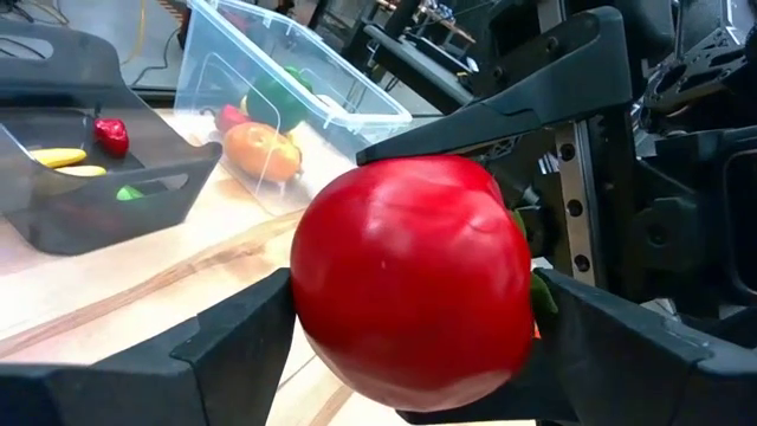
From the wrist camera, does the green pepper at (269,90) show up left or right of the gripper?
left

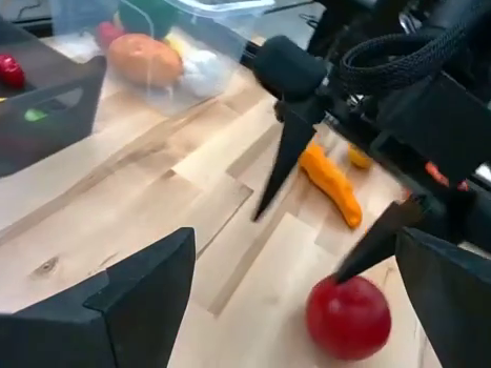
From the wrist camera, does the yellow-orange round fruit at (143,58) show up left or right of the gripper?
left

